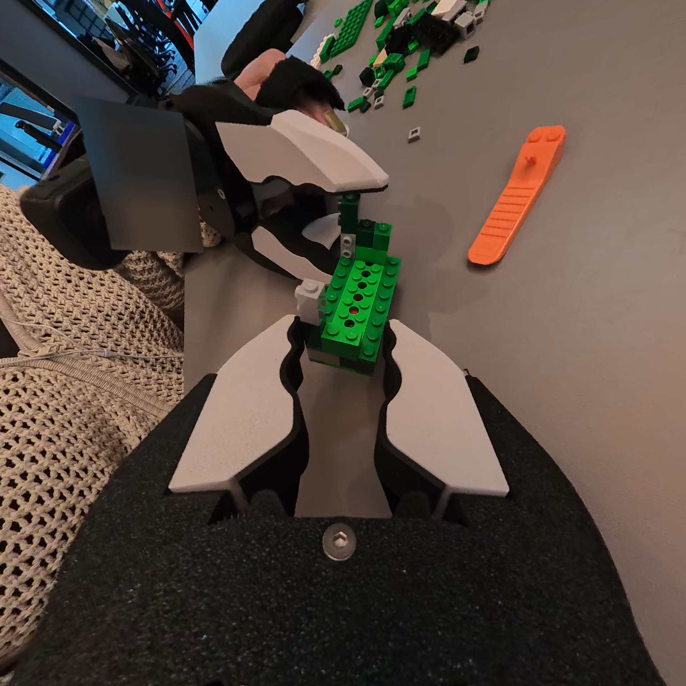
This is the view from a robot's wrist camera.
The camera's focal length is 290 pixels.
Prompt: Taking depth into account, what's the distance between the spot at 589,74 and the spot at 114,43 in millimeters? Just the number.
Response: 5966

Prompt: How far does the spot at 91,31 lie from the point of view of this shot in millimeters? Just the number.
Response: 3905

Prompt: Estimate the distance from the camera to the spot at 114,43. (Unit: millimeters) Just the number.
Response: 3690

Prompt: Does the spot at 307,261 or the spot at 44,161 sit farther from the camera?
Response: spot at 44,161

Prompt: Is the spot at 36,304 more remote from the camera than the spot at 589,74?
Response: yes

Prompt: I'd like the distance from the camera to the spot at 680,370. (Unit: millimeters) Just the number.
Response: 96

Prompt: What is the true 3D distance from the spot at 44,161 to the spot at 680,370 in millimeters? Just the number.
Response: 5848

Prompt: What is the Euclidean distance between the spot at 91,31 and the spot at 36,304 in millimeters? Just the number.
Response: 6387

